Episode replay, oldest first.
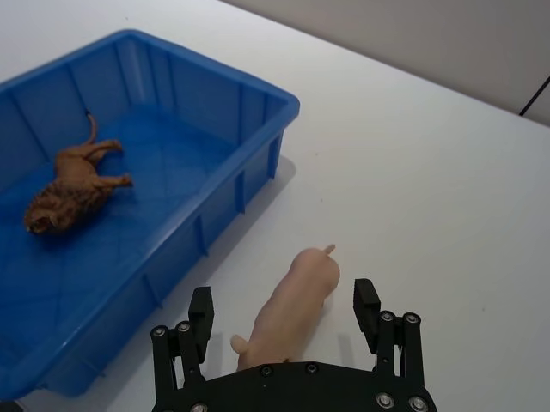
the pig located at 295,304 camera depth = 7.1 inches
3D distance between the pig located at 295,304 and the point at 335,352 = 2.3 inches
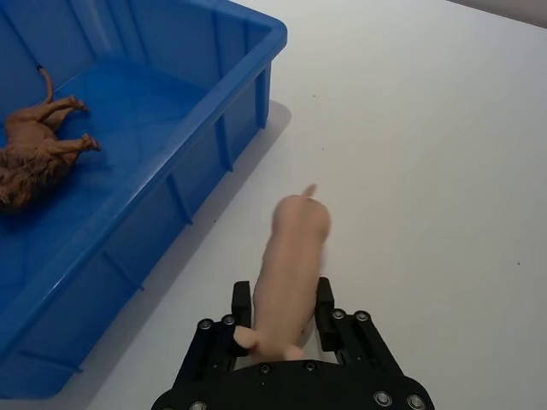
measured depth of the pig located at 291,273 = 6.1 inches
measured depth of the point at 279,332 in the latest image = 5.8 inches
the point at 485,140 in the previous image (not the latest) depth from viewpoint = 14.6 inches
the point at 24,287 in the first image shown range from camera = 8.4 inches
